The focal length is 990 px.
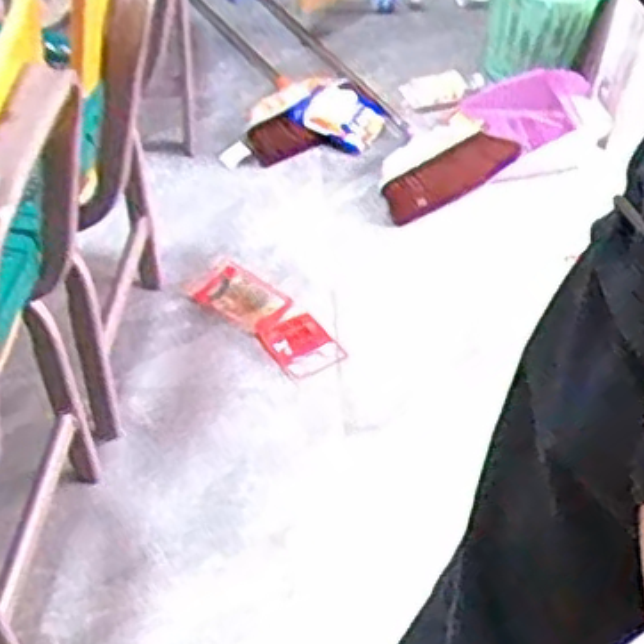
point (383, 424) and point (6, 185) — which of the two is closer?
point (6, 185)

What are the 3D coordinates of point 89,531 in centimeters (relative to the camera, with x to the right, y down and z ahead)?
(-30.1, 27.1, 127.4)

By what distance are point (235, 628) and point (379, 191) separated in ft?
2.640

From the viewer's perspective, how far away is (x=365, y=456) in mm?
1388

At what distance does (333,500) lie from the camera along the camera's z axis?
134.7cm

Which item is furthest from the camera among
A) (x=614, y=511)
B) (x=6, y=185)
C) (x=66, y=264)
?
(x=66, y=264)

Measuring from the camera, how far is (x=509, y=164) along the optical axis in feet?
5.854

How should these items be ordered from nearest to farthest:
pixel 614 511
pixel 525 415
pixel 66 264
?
pixel 614 511, pixel 525 415, pixel 66 264

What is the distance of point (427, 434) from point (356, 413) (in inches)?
4.27

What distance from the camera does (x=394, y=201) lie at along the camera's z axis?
5.573 feet

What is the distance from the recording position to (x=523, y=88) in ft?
6.239

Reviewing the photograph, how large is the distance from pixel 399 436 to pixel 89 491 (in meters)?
0.438

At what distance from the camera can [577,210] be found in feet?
5.700

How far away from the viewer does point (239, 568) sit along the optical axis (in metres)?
1.274

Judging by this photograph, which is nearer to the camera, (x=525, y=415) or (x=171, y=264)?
(x=525, y=415)

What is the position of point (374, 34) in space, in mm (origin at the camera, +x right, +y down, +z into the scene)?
(107, -576, 2030)

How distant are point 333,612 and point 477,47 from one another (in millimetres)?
1312

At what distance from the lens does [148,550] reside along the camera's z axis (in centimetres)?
128.0

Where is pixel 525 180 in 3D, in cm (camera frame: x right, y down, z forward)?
(36.2, -25.1, 176.2)

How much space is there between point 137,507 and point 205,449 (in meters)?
0.128

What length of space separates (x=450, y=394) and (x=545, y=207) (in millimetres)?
459

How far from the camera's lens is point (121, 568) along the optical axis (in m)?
1.257

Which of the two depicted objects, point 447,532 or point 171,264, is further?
point 171,264
